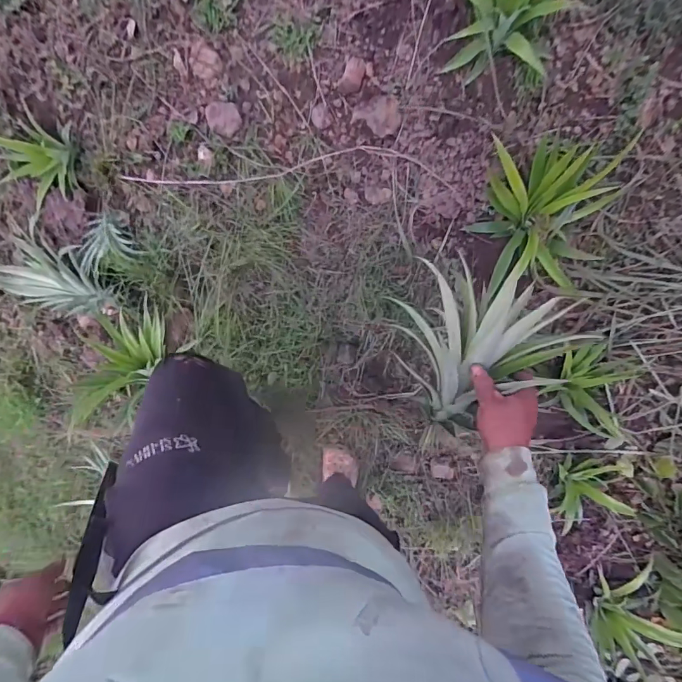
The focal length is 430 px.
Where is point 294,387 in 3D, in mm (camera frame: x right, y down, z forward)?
(-130, 131, 1189)

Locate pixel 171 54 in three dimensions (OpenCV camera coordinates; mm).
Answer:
(-409, -688, 1060)

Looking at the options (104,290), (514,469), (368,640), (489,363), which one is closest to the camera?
(368,640)

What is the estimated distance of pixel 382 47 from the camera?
97.7 centimetres

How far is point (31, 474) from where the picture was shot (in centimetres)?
149.9

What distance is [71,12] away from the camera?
1042 millimetres

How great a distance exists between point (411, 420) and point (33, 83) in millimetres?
1290

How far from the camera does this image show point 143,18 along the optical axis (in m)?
1.040

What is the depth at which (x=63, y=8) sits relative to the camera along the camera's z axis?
1042mm

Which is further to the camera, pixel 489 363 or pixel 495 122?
pixel 495 122

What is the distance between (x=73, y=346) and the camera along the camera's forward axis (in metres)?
1.340

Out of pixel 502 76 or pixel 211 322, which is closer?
pixel 502 76

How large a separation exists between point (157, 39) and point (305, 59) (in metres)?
0.367

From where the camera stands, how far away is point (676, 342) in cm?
97.2

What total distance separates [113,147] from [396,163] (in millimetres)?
711

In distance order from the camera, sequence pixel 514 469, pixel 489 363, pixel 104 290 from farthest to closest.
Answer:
pixel 104 290
pixel 489 363
pixel 514 469

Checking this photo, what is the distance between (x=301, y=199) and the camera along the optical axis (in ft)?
3.614

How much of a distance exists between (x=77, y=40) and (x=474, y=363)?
47.29 inches

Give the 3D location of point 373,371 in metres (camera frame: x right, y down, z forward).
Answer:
(0.090, 0.086, 1.188)

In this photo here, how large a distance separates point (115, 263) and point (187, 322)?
23.6 cm

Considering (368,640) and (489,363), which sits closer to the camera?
(368,640)

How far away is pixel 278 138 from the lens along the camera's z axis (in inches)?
42.13

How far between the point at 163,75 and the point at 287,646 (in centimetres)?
124.3
